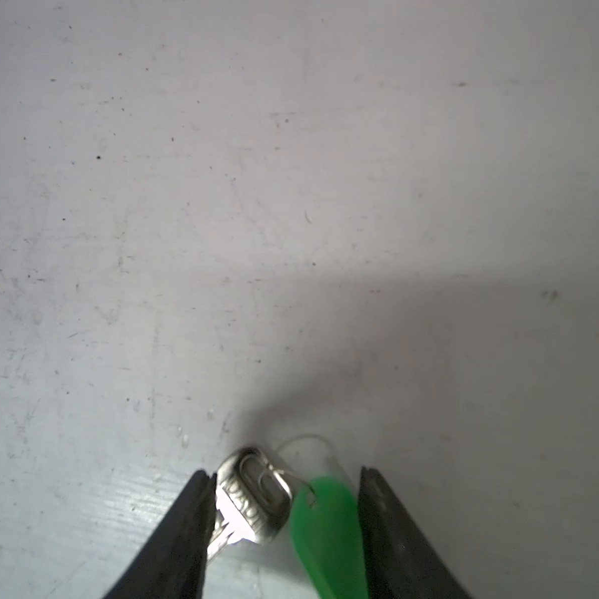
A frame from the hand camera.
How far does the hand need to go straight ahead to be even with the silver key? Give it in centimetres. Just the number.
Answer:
0.7
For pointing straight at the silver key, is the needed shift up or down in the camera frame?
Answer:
down
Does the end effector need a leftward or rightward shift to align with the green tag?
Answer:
right
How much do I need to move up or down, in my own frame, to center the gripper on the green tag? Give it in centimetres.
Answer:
0.8 down
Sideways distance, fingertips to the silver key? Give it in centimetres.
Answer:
0.9 left
